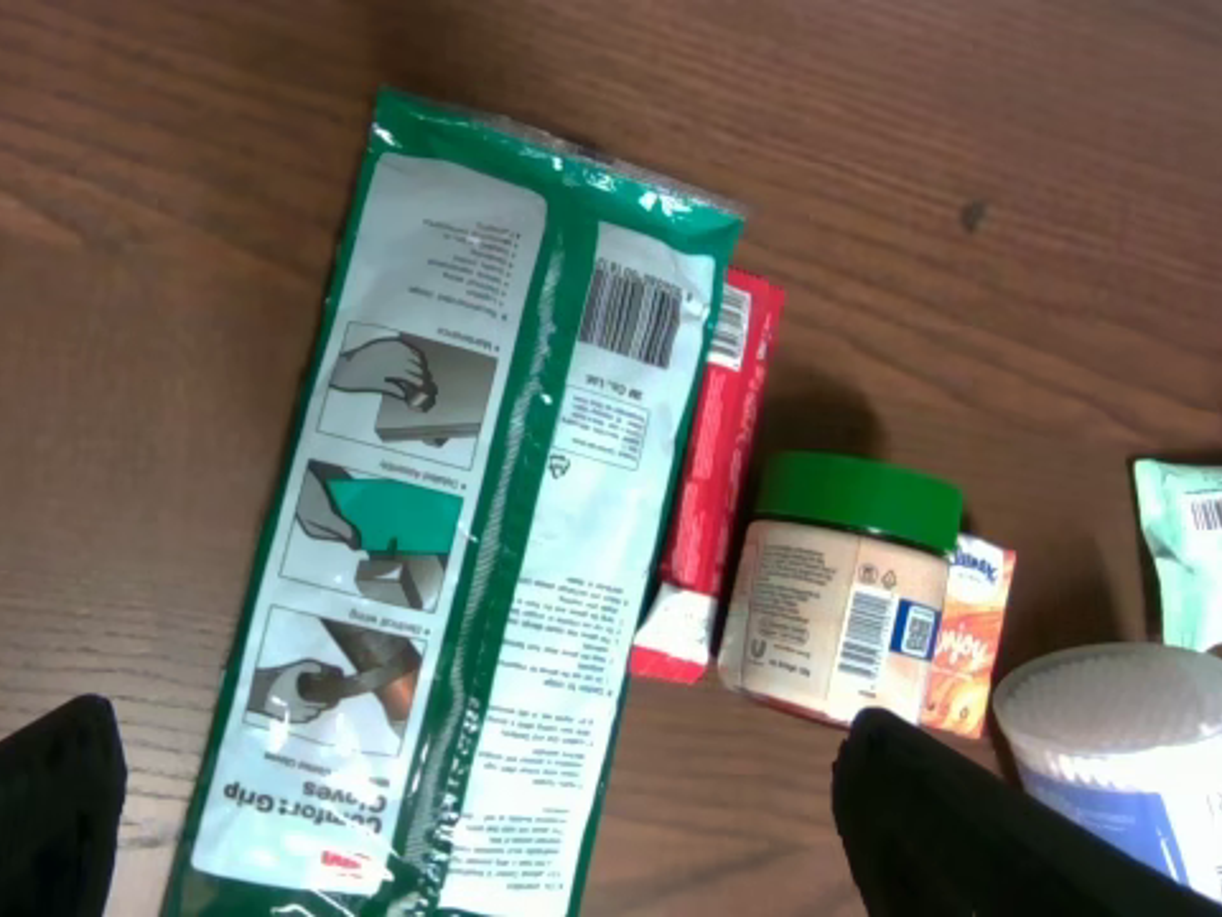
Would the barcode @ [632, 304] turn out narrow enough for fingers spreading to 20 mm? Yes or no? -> no
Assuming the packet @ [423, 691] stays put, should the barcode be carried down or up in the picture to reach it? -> down
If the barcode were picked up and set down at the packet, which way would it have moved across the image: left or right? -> left
